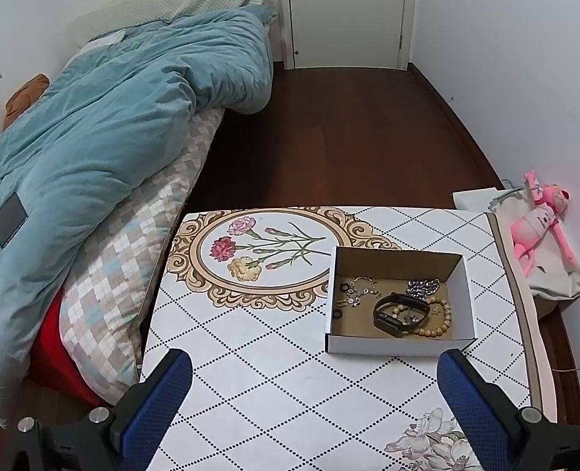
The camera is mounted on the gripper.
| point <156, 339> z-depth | 15 inches |
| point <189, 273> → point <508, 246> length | 22 inches |
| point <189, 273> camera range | 18 inches |
